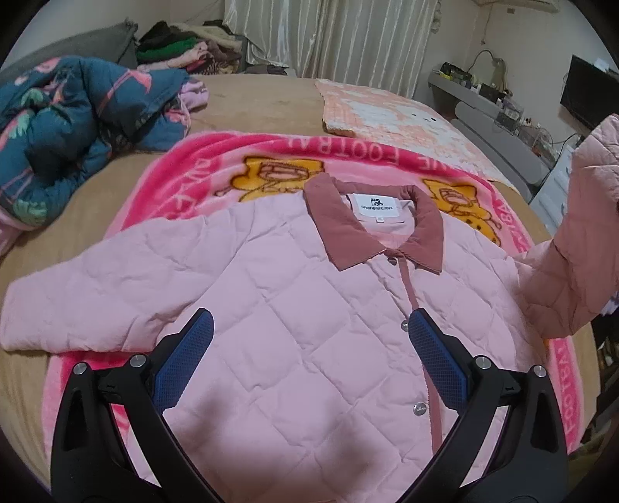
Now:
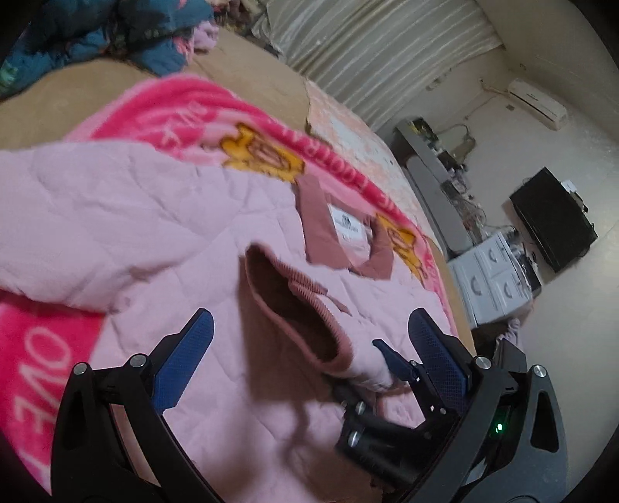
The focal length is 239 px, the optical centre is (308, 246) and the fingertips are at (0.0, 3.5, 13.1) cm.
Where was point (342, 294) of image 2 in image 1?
[372, 283]
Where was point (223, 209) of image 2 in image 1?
[229, 244]
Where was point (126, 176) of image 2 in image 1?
[145, 250]
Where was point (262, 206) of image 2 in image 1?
[268, 226]
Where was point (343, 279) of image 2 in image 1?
[376, 266]
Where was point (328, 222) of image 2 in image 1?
[345, 214]
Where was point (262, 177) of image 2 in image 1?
[268, 198]
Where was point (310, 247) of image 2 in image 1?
[329, 246]
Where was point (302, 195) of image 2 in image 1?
[309, 199]
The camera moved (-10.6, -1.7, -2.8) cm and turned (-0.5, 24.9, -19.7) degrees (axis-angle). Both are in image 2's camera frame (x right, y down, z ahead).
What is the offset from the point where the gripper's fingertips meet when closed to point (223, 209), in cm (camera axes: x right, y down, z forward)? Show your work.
In image 1: (229, 244)
Lens distortion: small
Corrected for the turn = (229, 244) rotated by (0.5, -24.9, 19.7) degrees = (94, 185)
Shift in x = 94 - 223 = -129 px
Pixels from centre = 94 - 308 = -214 px
Depth = (focal length * move right - pixels from centre * move ahead) / shift = (239 * (-10.6) - (-214) * (-2.8)) / (-129) = (-2533.4 - 599.2) / (-129) = -3132.6 / (-129) = 24.3 cm
Right of the camera ≈ -9.2 cm
Down from the camera ≈ -3.9 cm
Offset = (right, down, depth) - fingertips = (-9.2, -3.9, 24.3) - (0.0, 3.5, 13.1) = (-9.2, -7.4, 11.2) cm
Would the fingertips close on that exact spot? no
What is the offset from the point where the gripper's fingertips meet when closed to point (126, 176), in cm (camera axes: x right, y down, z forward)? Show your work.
In image 1: (145, 250)
Lens distortion: too large to triangulate
Depth ≈ 16.7 cm
Right of the camera ≈ -17.0 cm
Down from the camera ≈ -6.5 cm
Offset = (right, down, depth) - fingertips = (-17.0, -6.5, 16.7) - (0.0, 3.5, 13.1) = (-17.0, -10.0, 3.6) cm
Would the fingertips close on that exact spot? no
